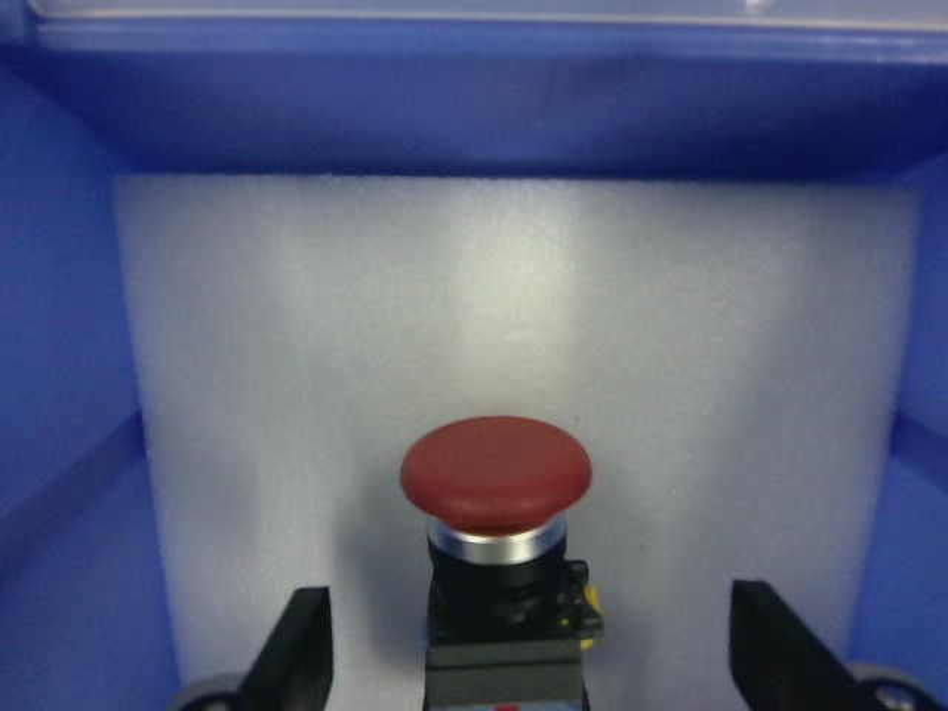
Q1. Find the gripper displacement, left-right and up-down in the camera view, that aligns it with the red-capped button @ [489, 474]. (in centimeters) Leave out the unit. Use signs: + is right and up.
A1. -0.9, 3.6

